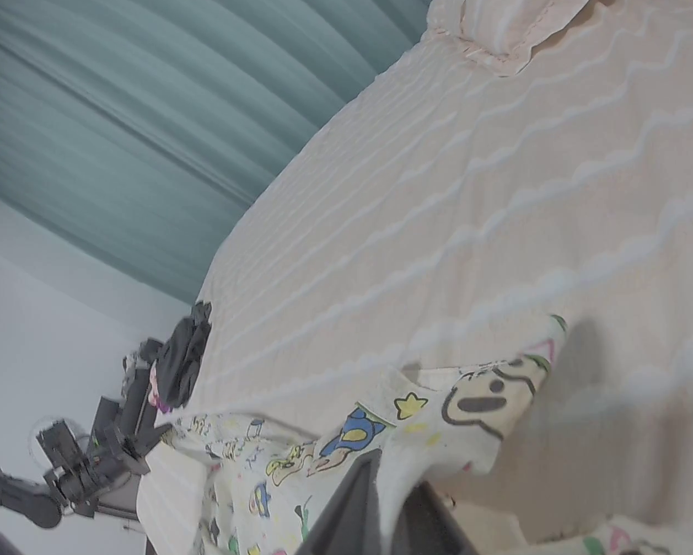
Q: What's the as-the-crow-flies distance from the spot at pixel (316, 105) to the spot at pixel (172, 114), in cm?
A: 76.6 centimetres
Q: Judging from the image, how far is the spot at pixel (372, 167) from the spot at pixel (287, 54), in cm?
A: 106.6 centimetres
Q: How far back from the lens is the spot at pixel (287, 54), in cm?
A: 109.2 centimetres
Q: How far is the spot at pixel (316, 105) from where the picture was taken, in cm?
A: 126.7 centimetres
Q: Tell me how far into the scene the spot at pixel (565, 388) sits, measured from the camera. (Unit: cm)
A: 11.5 centimetres
